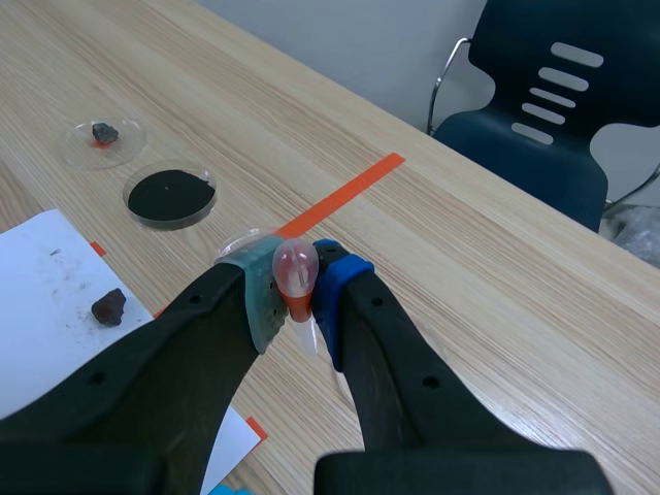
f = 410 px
Query: The spot at [636, 241] nearer to the lens than the pipette located at [293, 265]?
Result: No.
Query: What's the spatial distance between the pipette located at [293, 265] and the spot at [618, 97]? A rough figure will do. Say it as you would aloud.
Result: One hundred three centimetres.
Query: Say the depth of the spot at [143, 163]. A rough figure will do. Say it as you would aloud.
Result: Forty-four centimetres.
